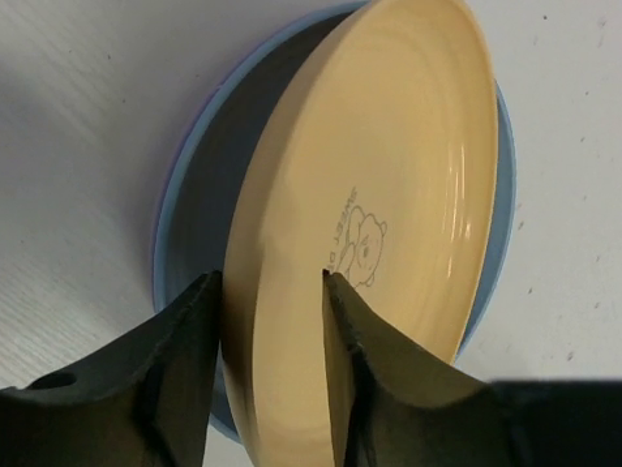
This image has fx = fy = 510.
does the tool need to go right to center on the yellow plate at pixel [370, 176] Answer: Yep.
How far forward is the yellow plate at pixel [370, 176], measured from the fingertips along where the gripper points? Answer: 7.9 centimeters.
